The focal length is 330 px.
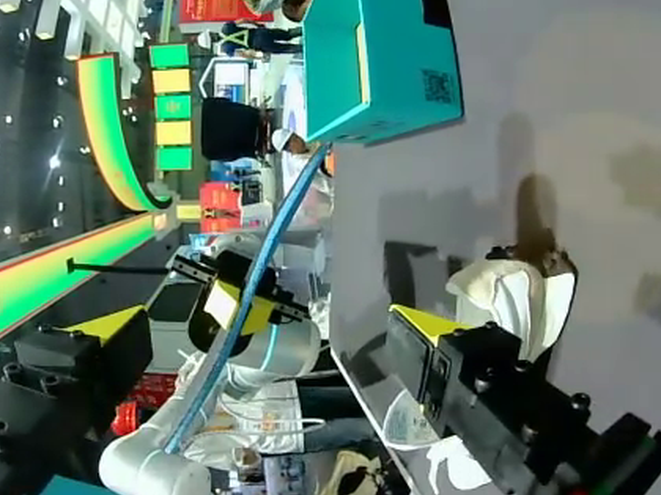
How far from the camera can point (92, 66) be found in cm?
512.4

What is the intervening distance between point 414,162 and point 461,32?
0.763 ft

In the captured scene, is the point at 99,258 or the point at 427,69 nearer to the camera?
the point at 427,69

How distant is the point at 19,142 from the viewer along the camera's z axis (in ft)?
12.982

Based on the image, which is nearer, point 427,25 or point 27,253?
point 427,25

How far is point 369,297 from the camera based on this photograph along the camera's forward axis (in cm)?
76.8

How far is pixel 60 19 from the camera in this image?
3.969 m

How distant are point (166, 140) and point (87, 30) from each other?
3.426m

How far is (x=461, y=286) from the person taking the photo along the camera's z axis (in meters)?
0.261

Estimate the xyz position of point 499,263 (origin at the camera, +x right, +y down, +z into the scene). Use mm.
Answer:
(146, 18, 261)

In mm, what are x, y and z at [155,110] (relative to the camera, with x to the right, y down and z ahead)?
(-4058, -3160, 6540)

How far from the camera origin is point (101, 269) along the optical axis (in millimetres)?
6116

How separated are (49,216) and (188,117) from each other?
13.073ft

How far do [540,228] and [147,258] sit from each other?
27.527 ft

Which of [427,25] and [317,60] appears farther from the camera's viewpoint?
[317,60]

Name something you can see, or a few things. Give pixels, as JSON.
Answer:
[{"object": "counter", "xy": [639, 68]}]

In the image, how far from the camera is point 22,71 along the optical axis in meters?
3.518

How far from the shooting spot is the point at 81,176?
601.5 centimetres
